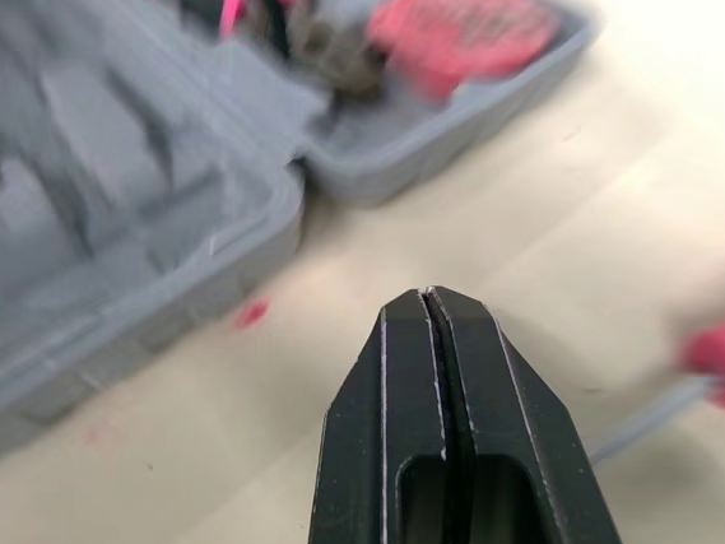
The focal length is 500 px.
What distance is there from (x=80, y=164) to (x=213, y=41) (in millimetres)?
60

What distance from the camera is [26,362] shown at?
0.325 ft

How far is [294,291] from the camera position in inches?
5.29

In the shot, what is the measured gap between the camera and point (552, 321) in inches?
5.11

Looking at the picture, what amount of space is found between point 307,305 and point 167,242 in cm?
4.3

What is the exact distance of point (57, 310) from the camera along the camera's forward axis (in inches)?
5.03

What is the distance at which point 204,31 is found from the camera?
170 millimetres

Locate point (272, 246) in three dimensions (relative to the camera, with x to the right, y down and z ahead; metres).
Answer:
(-0.022, -0.006, 0.122)

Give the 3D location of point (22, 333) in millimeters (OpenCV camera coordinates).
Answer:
(-85, 15, 124)

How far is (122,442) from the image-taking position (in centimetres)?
11.2

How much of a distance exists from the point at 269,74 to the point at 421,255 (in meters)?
0.074

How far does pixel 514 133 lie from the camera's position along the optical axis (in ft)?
0.566

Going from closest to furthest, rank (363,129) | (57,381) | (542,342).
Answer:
(57,381)
(542,342)
(363,129)

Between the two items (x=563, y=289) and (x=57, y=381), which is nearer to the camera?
(x=57, y=381)

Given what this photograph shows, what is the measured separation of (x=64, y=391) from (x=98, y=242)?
4.3 centimetres

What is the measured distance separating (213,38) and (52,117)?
5.6 centimetres

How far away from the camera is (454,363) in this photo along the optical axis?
0.067m

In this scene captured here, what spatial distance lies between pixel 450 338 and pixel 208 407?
7.0 centimetres

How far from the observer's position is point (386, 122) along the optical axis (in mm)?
162

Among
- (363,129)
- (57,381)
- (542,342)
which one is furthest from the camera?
(363,129)

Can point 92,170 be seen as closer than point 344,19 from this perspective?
Yes

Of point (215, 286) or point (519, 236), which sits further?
point (519, 236)

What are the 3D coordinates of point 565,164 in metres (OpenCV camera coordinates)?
(0.068, -0.036, 0.164)
